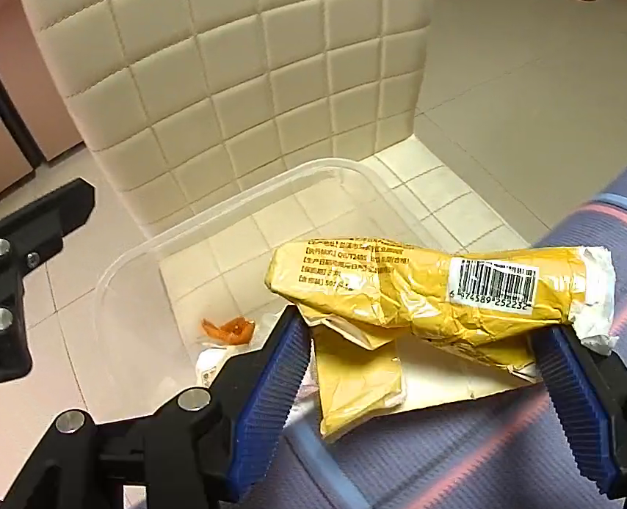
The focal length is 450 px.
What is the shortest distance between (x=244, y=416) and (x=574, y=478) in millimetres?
109

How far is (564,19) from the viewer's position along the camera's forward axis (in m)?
1.503

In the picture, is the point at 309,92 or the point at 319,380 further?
the point at 309,92

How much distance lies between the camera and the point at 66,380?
948 mm

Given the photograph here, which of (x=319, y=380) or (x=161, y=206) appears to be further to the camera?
(x=161, y=206)

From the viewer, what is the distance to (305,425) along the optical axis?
0.475 feet

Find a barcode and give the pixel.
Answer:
(496, 284)

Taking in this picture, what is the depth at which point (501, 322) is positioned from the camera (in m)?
0.096

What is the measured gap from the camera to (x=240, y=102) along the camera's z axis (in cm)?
42.4

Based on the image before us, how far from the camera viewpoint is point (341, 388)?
11.2 centimetres

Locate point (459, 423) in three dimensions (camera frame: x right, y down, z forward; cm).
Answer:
(4.4, 5.5, 13.2)

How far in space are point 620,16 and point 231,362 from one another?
230.3 cm

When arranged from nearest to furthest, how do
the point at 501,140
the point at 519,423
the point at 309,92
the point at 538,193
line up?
the point at 519,423 < the point at 309,92 < the point at 538,193 < the point at 501,140

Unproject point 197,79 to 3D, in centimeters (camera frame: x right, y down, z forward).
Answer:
(-11.2, -15.2, 38.0)

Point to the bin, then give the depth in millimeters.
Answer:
(142, 254), 349 millimeters

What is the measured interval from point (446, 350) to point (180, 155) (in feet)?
1.267

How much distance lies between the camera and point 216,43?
14.27 inches

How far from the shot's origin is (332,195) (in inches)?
16.58
